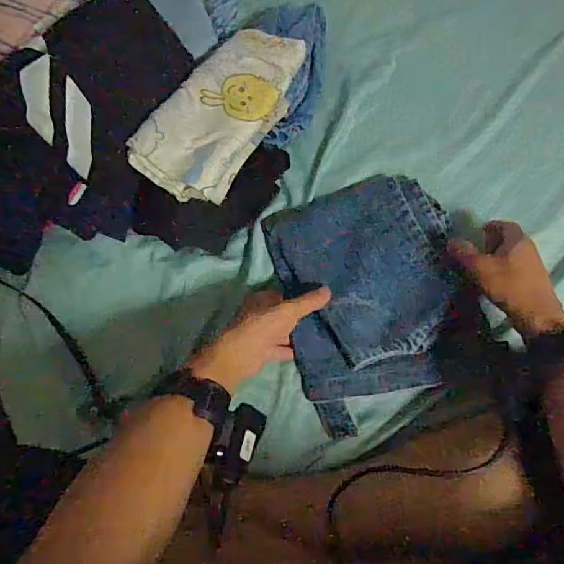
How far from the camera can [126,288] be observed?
58.6 cm

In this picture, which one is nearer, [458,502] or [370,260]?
[458,502]

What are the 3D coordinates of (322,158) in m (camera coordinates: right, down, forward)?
(0.053, -0.161, 0.615)

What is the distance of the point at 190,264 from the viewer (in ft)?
1.952

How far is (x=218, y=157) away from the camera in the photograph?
1.651 ft

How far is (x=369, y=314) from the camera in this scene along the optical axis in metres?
0.537

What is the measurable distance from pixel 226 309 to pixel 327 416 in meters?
0.166

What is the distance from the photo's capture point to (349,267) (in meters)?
0.565

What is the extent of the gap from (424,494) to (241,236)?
341 mm

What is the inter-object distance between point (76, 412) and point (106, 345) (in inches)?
3.11

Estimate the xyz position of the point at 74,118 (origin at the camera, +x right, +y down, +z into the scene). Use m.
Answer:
(-0.212, -0.167, 0.477)

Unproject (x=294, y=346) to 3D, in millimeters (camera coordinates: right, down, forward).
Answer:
(14, 72, 546)

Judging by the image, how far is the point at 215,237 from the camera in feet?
1.965

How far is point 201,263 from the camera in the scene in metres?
0.595

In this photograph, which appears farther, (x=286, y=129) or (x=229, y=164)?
(x=286, y=129)

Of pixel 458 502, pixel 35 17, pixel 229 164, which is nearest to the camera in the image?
pixel 458 502

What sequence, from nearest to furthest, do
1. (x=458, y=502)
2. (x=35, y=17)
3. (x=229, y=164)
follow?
(x=458, y=502), (x=229, y=164), (x=35, y=17)

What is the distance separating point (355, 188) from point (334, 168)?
0.043m

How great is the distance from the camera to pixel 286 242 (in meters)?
0.585

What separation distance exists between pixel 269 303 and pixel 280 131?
227mm

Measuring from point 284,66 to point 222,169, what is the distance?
0.495 feet

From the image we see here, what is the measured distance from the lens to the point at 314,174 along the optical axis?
616 millimetres
